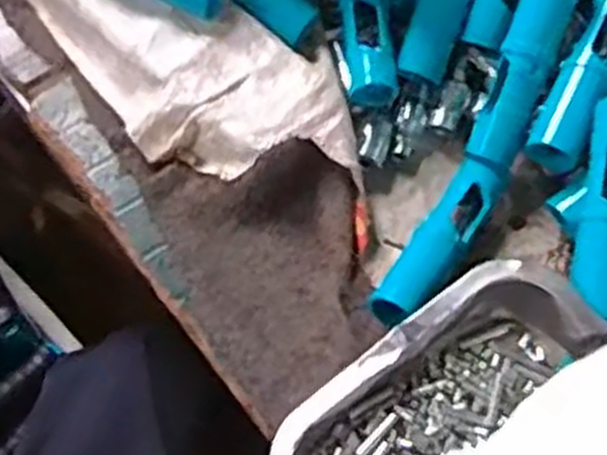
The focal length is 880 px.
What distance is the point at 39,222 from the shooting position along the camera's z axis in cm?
86.0

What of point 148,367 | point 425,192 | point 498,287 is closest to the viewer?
point 498,287

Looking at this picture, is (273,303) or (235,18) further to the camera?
(235,18)

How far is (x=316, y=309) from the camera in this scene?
0.496m

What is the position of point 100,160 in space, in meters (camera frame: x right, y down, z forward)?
(-0.126, -0.042, 0.542)

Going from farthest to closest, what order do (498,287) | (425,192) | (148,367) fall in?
(148,367), (425,192), (498,287)

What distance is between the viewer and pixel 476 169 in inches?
20.25

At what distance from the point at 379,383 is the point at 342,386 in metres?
0.023

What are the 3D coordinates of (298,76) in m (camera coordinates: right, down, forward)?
(-0.003, -0.091, 0.526)

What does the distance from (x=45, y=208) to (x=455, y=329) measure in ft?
1.701

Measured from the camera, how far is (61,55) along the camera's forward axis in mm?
573

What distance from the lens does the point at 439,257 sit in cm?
48.6

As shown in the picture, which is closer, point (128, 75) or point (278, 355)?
point (278, 355)

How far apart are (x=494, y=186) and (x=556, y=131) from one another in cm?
4.6

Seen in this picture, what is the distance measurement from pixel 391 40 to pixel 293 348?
205mm

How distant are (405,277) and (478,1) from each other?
178 mm

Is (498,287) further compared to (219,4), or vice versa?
(219,4)

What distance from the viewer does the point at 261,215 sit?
0.521 meters

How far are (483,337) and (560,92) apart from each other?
14.9 centimetres

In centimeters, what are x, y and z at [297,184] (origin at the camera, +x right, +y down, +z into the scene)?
(-0.4, -2.5, 51.6)

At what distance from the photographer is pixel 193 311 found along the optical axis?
1.623 ft

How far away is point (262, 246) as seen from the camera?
20.19 inches

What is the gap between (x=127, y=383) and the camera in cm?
60.2
